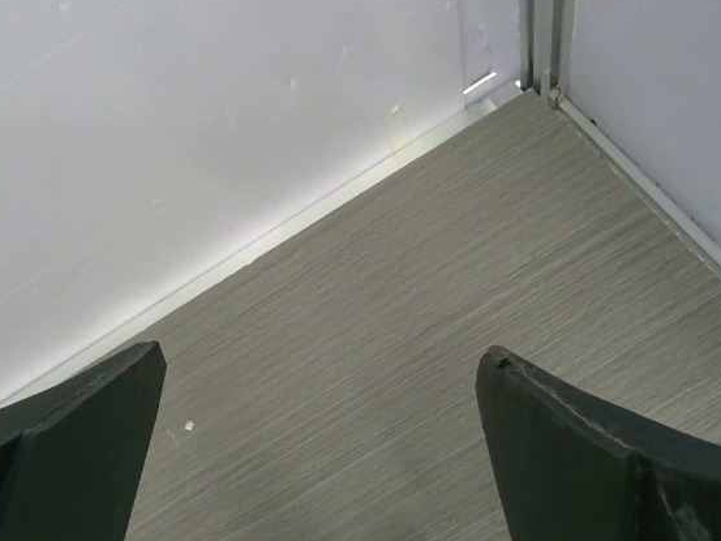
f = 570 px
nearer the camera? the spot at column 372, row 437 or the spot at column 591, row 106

The spot at column 372, row 437 is in front.

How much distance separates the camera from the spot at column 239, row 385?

Looks like 45.5 cm.

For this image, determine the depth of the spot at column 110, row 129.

That's 36.7 cm.

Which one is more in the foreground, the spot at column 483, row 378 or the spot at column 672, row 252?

The spot at column 483, row 378 is the nearer one.

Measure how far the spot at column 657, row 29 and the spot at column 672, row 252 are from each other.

About 14.8 cm, straight-line.

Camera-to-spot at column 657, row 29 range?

Around 37.4 cm.

